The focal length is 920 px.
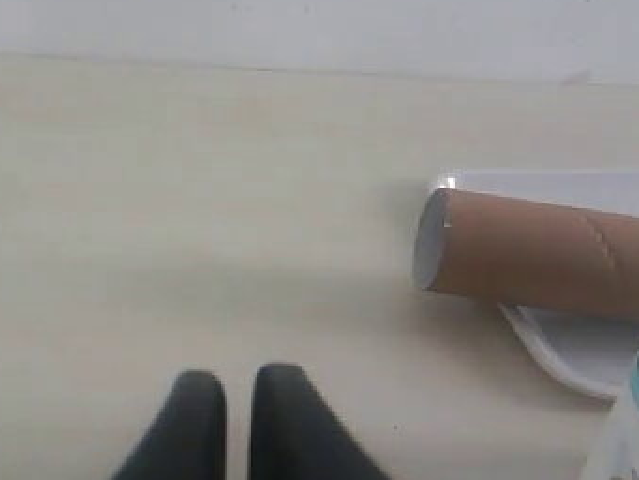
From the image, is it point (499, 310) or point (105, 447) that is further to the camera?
point (499, 310)

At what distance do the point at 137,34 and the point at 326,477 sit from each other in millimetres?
615

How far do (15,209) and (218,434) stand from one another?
416 millimetres

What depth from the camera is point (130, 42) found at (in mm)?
664

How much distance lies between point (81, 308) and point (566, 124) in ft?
1.30

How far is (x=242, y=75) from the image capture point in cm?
67.4

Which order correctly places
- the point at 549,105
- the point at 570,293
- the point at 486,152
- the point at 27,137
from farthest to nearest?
the point at 549,105 → the point at 486,152 → the point at 27,137 → the point at 570,293

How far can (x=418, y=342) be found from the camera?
1.423 feet

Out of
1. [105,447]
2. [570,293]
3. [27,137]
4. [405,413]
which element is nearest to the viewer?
[105,447]

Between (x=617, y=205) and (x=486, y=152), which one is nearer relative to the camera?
(x=617, y=205)

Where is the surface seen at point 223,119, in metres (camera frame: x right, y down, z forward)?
(-0.064, -0.081, 0.609)

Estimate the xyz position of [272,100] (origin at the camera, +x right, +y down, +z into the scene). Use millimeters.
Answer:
(-33, -98, 646)

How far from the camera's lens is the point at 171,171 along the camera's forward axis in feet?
1.77

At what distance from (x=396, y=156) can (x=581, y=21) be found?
0.22m

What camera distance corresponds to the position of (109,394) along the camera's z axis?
0.37m

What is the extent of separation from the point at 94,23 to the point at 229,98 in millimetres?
116

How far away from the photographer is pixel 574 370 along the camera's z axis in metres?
0.42

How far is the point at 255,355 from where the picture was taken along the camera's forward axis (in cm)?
40.9

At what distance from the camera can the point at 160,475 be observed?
0.281ft

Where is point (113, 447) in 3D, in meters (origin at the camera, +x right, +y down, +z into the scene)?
(-0.079, 0.080, 0.351)

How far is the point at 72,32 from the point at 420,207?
0.29 metres

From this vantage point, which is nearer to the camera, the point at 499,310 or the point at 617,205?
the point at 499,310

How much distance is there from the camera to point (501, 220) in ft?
1.40
